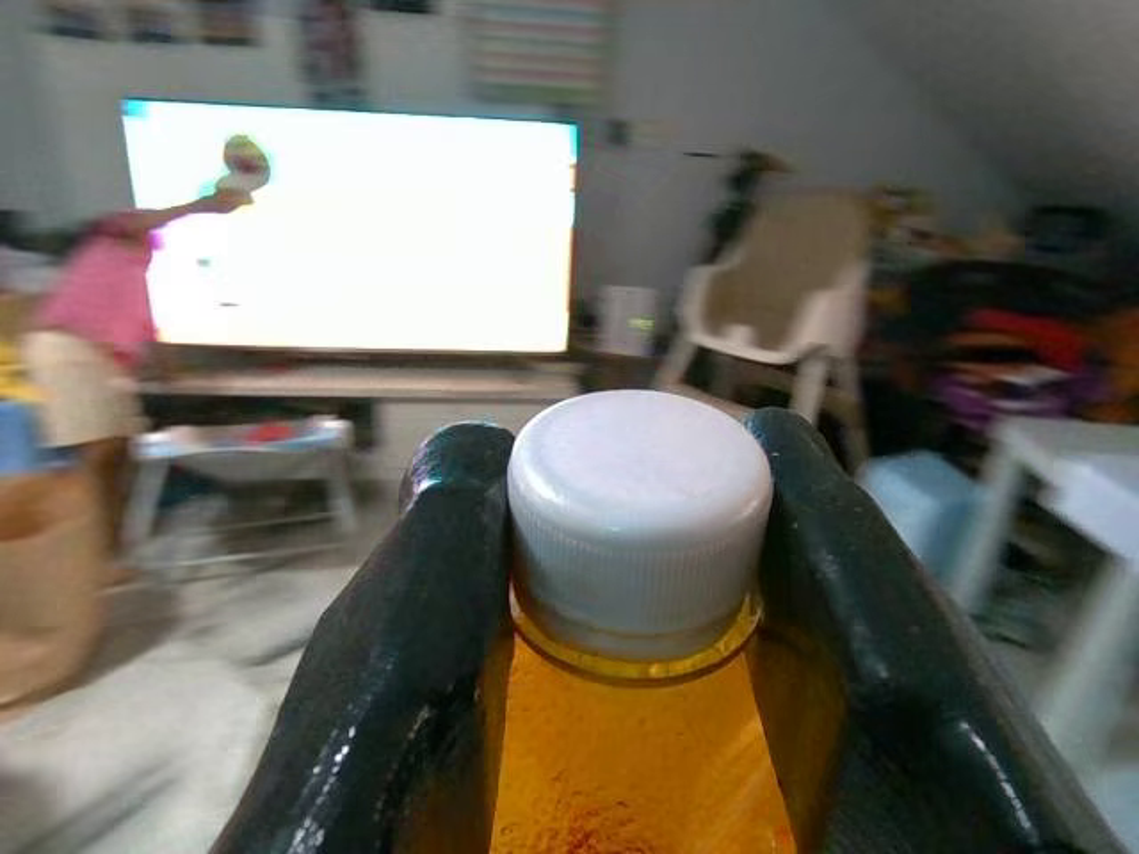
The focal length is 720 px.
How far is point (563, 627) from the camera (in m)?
0.073
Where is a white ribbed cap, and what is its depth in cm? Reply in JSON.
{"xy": [638, 488], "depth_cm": 7.0}
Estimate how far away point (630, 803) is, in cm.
8.3
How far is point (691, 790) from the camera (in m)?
0.082
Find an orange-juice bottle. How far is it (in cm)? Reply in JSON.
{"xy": [595, 657], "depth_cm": 7.4}
